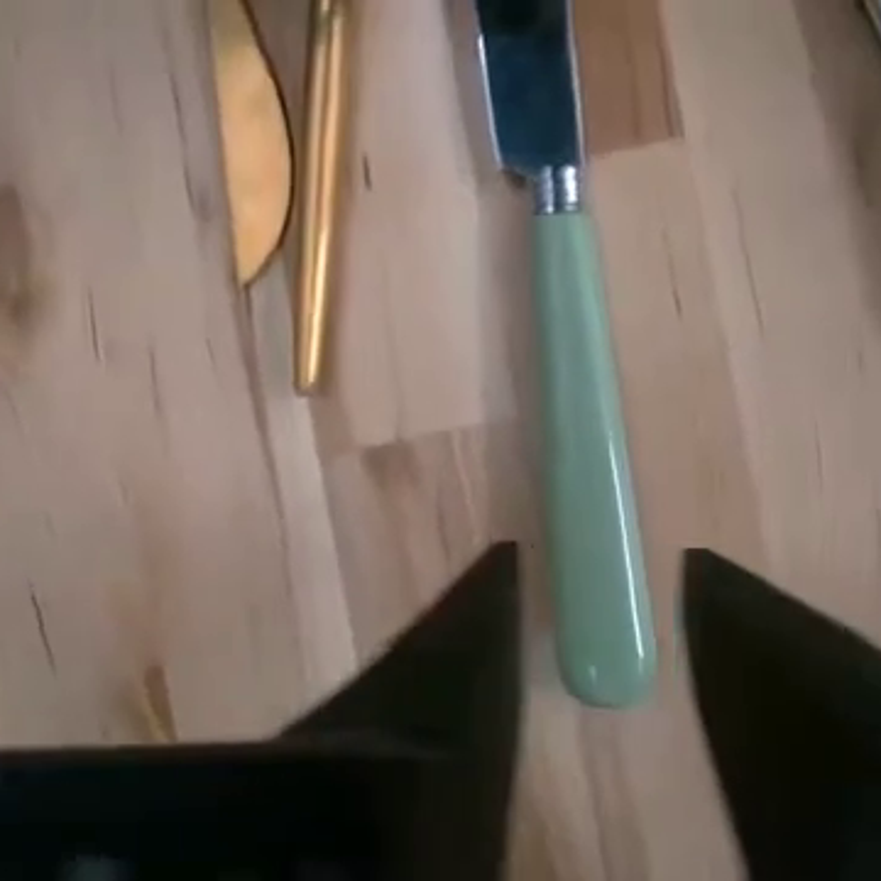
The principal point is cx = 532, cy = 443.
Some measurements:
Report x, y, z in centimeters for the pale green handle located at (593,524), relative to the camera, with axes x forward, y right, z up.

(15.7, 1.0, -1.7)

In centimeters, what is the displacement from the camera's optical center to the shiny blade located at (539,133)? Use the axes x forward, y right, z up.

(15.8, -0.1, 6.1)

